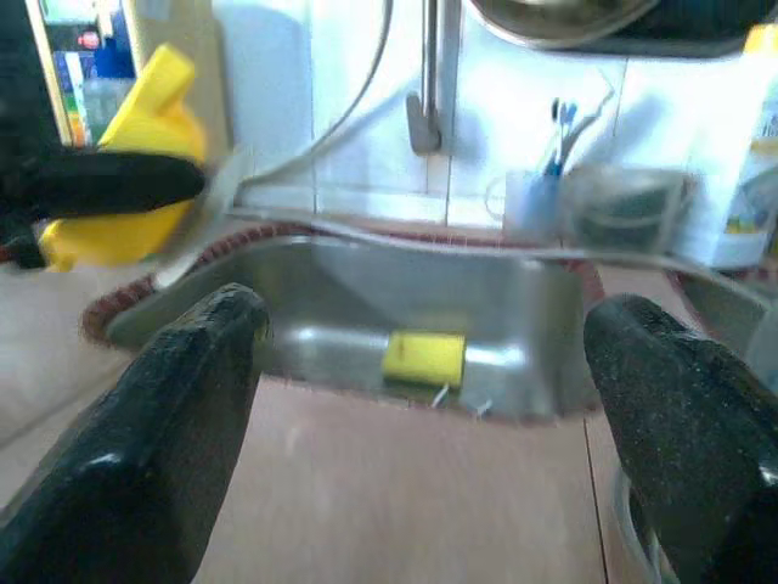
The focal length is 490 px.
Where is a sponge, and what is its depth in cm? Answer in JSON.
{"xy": [423, 359], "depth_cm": 59.1}
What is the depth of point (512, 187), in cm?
57.7
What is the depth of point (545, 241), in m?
0.578
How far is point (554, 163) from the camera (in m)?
0.540
